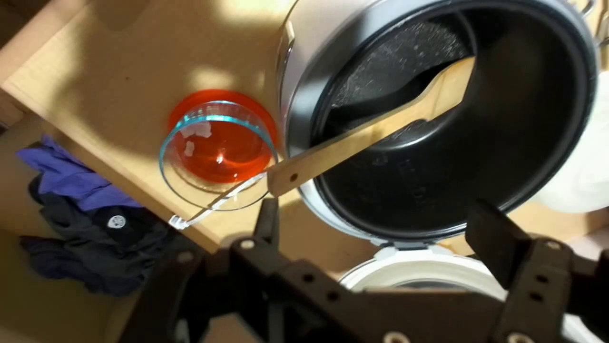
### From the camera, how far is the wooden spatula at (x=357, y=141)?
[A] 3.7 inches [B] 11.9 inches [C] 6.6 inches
[B]

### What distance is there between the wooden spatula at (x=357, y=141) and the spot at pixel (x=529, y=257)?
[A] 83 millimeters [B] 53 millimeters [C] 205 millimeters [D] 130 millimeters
[C]

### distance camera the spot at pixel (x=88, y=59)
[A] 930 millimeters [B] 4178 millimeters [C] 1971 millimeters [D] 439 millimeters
[D]

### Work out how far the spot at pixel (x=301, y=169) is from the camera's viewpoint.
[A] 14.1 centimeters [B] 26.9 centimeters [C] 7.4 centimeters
[B]

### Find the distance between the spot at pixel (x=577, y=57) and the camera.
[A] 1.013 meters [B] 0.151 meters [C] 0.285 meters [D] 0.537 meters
[C]

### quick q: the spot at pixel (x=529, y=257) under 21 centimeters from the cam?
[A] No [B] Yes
[B]

